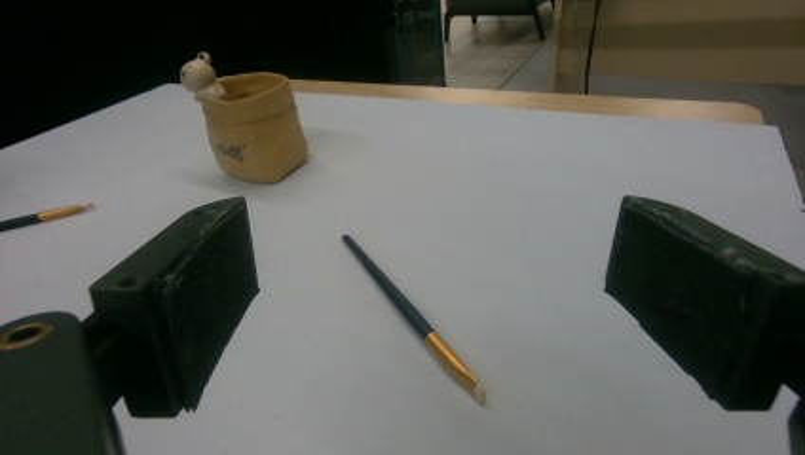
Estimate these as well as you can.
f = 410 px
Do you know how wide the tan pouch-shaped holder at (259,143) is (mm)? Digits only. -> 75
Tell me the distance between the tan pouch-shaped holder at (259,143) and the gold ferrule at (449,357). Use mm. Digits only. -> 241
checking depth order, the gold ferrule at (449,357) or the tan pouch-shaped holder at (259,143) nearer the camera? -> gold ferrule
